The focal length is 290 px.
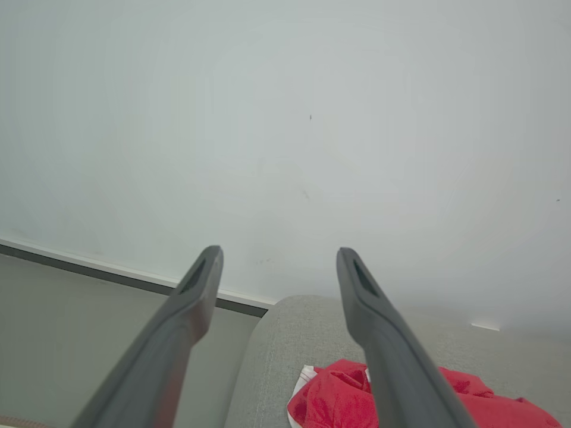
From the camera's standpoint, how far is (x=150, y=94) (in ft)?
1.995

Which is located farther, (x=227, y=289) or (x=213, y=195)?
(x=227, y=289)

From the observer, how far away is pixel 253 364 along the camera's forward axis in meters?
0.414

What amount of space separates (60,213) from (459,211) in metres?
0.999

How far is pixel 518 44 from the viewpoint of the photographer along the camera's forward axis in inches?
18.95

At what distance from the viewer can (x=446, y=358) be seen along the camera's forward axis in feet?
1.304

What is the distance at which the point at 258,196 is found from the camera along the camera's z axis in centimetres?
67.6

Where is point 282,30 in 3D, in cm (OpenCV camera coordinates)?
(-0.6, -32.1, 52.7)

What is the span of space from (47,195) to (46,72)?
31.6 centimetres

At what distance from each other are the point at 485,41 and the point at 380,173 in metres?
0.272

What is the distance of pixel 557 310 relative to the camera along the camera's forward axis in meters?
0.689

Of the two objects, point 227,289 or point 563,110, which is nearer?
point 563,110

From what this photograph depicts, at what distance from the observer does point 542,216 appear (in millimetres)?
595

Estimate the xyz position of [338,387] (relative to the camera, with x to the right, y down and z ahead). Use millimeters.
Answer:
(52, 172, 273)

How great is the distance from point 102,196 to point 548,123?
97.2cm

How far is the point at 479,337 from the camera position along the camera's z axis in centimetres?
45.7

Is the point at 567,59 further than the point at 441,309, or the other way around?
the point at 441,309
